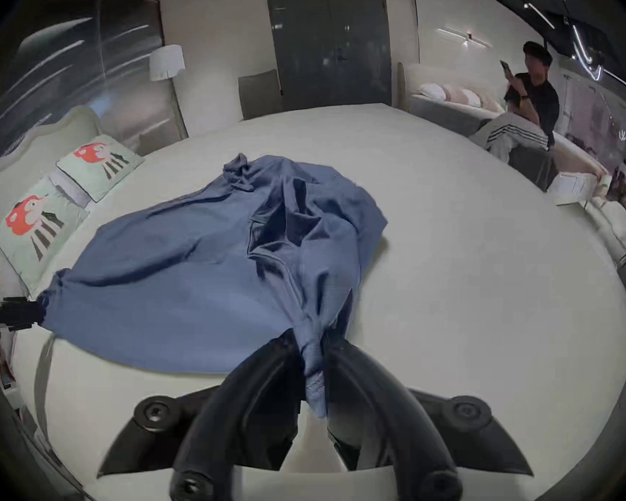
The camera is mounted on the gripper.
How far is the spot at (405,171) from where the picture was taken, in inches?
The depth is 12.5 in.
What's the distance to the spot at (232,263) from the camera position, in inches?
Around 7.9 in.
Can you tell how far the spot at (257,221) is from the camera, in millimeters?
Roughly 215 mm.
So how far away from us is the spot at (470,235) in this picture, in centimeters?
Its depth is about 19.6 cm.
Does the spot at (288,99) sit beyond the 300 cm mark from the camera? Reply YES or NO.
NO
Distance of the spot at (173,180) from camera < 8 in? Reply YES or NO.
NO
